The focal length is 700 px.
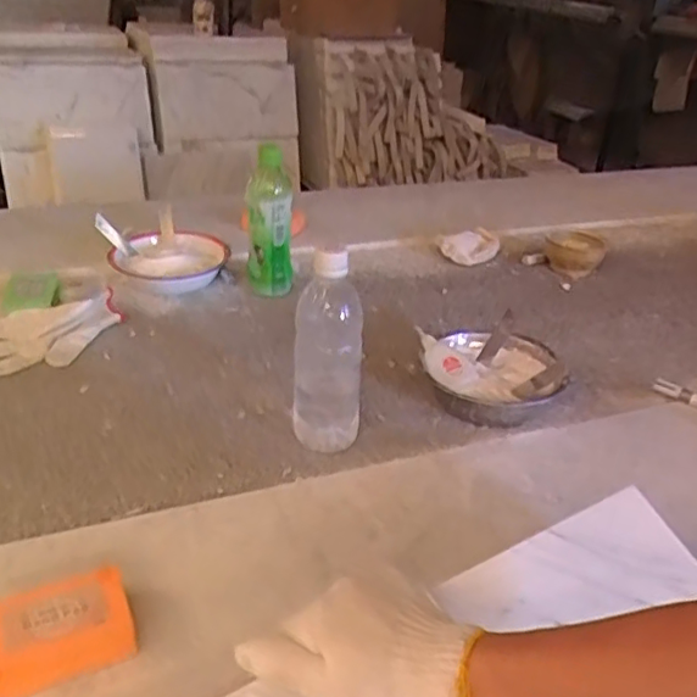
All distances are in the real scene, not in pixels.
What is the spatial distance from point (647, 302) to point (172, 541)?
0.827 metres

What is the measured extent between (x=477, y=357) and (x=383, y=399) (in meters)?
0.135

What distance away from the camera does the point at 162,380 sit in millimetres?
798

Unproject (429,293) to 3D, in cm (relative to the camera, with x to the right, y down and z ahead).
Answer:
(12.2, -8.3, 105.3)

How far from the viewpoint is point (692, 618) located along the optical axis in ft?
1.215

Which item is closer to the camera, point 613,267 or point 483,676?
point 483,676

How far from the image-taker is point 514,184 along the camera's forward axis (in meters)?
1.468

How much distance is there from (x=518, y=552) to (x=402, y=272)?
2.182 ft

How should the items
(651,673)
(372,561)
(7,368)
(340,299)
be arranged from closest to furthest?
(651,673) < (372,561) < (340,299) < (7,368)

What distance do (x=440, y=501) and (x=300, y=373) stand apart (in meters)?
0.178

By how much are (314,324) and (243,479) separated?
0.528 ft

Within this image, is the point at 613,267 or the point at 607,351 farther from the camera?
the point at 613,267

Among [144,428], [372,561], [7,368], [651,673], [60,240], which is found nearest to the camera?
[651,673]

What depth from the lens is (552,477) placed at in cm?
68.1

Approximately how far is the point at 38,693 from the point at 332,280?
38.5 cm

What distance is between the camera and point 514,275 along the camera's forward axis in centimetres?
114.7

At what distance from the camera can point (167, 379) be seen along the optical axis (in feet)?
2.620

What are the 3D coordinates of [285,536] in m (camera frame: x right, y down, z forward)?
(-0.052, 0.157, 0.585)

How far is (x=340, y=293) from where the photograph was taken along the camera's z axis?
0.648 meters

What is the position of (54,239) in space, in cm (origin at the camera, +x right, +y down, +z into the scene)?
(-47.3, -17.5, 112.8)

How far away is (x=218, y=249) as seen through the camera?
1.032m

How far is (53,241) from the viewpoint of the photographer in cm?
112.4
